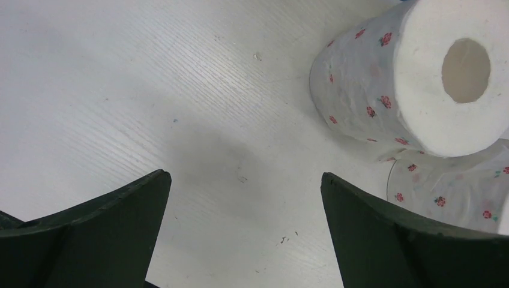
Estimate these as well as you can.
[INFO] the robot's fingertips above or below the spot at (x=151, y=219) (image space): Above.
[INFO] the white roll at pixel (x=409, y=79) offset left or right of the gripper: 3.9 inches to the right.
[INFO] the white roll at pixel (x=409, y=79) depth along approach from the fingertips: 1.9 inches.
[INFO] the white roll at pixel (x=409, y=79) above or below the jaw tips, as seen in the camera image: Above.
